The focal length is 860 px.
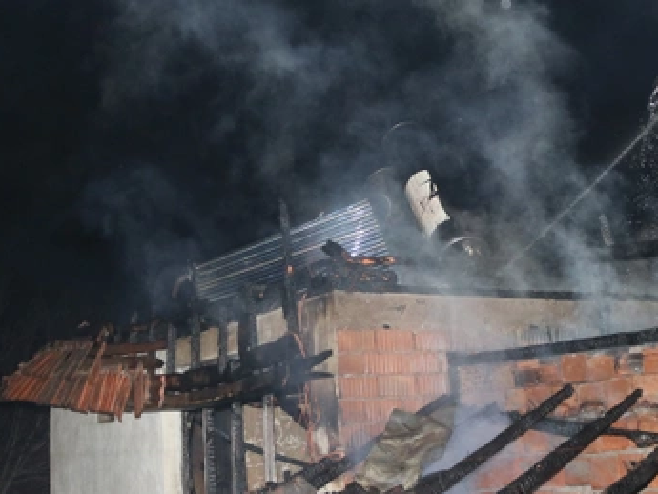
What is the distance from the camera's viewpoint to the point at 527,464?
661 centimetres

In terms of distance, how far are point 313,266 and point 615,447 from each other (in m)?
3.21

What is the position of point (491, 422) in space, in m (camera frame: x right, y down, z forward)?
(1.33, 1.44, 7.06)

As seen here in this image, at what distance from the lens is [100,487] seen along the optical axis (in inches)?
446

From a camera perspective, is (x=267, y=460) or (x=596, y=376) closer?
(x=596, y=376)

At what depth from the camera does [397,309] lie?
24.7 ft

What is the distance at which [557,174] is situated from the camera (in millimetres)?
11346

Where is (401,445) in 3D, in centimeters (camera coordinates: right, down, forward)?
(54, 147, 644)

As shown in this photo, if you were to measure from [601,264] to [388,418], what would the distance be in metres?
4.15

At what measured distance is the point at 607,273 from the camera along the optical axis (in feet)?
32.9

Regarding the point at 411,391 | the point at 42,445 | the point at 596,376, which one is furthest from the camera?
the point at 42,445

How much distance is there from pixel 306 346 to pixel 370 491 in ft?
4.83

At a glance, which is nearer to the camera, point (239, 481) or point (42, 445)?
point (239, 481)

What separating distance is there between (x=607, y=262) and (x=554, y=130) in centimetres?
269

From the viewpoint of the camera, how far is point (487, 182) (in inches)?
420

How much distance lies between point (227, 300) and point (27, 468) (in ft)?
54.6

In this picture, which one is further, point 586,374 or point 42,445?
point 42,445

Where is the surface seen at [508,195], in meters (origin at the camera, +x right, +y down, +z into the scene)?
(2.26, -0.65, 10.71)

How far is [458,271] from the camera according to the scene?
29.5 feet

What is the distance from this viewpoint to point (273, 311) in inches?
328

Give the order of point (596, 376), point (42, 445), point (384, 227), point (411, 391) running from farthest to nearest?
1. point (42, 445)
2. point (384, 227)
3. point (411, 391)
4. point (596, 376)

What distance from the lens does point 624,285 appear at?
10.0 meters

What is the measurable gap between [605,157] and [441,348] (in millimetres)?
4931
